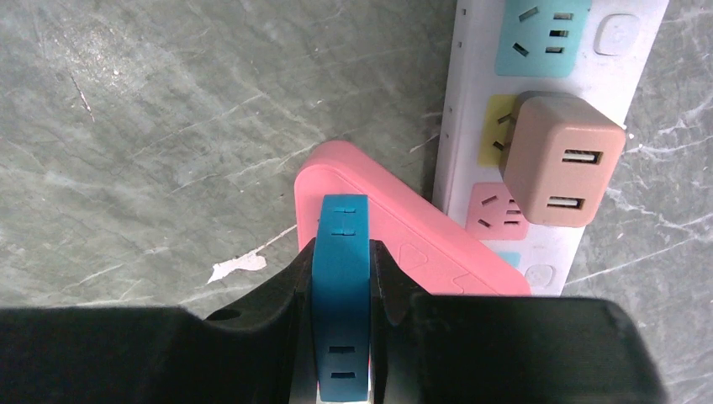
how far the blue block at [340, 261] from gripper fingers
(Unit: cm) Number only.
4.5
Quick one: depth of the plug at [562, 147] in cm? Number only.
12.5
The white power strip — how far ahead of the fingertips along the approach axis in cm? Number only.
6.7
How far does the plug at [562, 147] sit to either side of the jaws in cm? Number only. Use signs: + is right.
7.4
